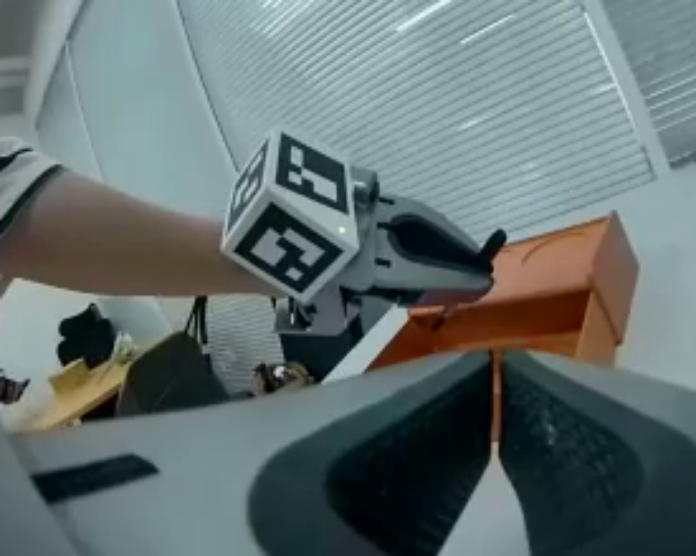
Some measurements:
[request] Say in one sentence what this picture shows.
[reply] A gripper's-eye view of a room where someone's arm extends a second, marker-covered gripper towards an open container near some window blinds.
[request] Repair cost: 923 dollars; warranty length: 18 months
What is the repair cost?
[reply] 923 dollars
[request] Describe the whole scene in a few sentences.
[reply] A person's arm reaches in from the left, with a gripper carrying a cube of black-and-white square markers, towards an open box-like object. The jaws of another gripper fill the bottom of the view. Behind them are windows with horizontal blinds, and a desk and a dark chair can be seen on the left.
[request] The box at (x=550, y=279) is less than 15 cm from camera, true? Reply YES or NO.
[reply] NO
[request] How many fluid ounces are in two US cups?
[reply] 16 fluid ounces
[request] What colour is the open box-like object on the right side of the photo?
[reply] Orange
